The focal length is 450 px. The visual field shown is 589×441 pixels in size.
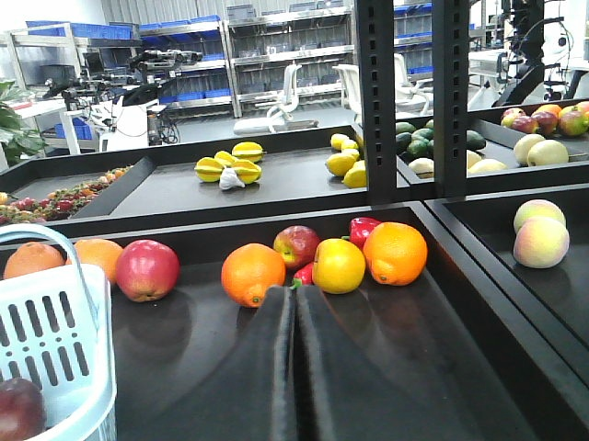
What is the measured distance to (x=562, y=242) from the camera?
0.650 metres

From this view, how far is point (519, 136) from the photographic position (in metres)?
1.291

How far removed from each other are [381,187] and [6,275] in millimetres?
643

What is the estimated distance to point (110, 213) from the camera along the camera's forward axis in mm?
1150

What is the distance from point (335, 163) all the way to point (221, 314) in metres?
0.641

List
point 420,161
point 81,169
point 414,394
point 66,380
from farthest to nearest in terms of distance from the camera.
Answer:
1. point 81,169
2. point 420,161
3. point 66,380
4. point 414,394

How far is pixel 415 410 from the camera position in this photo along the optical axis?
0.066m

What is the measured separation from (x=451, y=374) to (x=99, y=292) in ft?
1.236

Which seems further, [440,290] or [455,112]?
[455,112]

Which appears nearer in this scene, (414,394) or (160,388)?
(414,394)

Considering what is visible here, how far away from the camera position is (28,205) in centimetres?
122.2

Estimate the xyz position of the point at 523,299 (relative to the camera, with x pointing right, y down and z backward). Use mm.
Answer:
(246, 100, -502)

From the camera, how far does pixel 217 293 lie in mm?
723

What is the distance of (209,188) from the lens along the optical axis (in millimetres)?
1258

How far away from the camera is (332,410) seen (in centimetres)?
6.5

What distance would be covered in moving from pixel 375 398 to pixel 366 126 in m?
0.743

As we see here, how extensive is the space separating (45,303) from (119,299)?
0.222 metres

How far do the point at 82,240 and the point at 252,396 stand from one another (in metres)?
0.772

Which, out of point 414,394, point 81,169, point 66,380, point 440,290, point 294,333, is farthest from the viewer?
point 81,169

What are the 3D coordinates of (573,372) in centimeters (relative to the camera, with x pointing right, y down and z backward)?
(23.7, 14.2, -39.7)

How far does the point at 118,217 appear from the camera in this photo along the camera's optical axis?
2.975 feet

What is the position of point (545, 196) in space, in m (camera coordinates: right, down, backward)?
(0.423, -0.020, -0.787)

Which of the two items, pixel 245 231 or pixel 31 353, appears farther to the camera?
pixel 245 231
